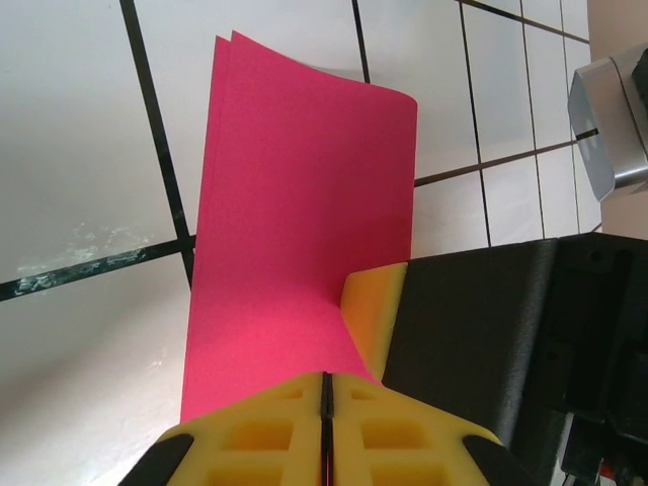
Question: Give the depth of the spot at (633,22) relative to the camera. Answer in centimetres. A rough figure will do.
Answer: 44 cm.

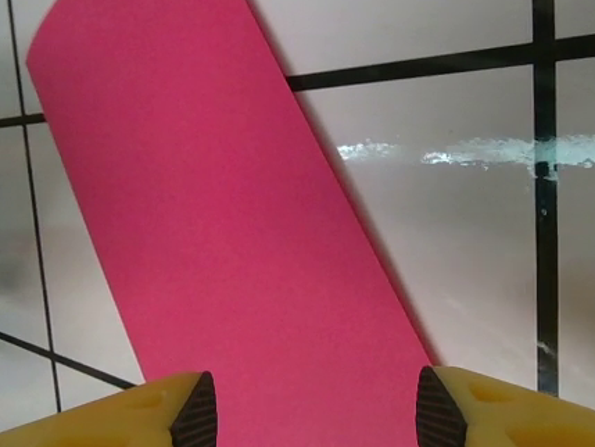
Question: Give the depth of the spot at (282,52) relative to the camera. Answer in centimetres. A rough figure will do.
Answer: 13 cm.

